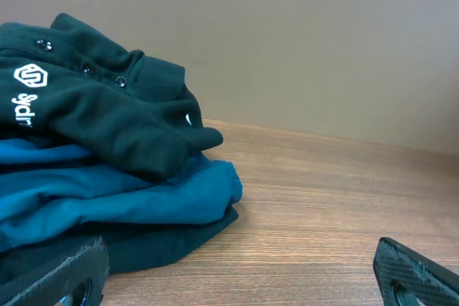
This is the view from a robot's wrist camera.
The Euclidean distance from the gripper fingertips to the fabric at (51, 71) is 0.237 m.
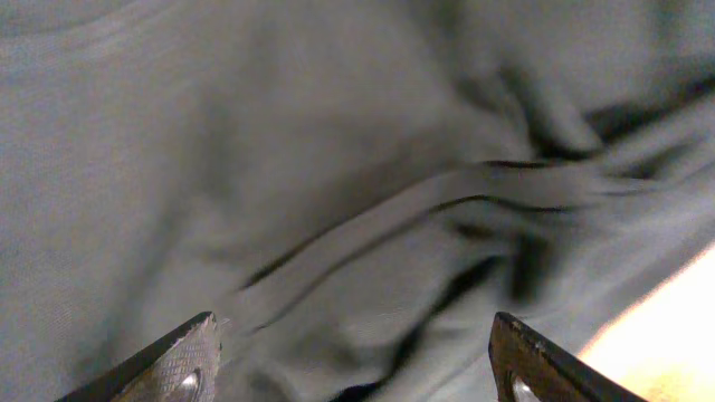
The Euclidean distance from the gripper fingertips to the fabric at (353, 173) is 0.076 m.
